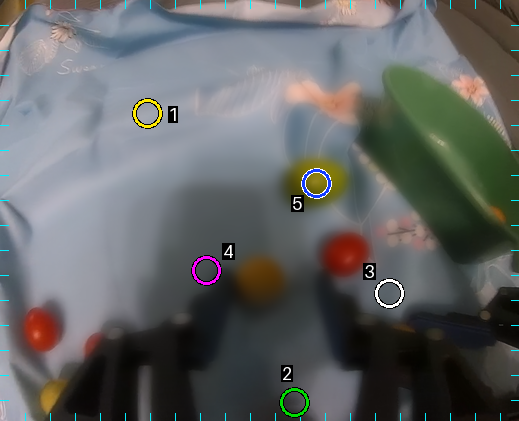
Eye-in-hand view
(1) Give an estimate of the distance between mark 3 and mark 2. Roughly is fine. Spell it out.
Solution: Eighty-seven millimetres
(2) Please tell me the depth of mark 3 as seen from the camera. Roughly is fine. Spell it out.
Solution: One hundred twenty-two millimetres
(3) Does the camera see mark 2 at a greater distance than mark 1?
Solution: No
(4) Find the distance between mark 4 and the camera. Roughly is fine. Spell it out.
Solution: One hundred twenty-nine millimetres
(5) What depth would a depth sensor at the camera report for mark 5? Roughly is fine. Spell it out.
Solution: One hundred forty millimetres
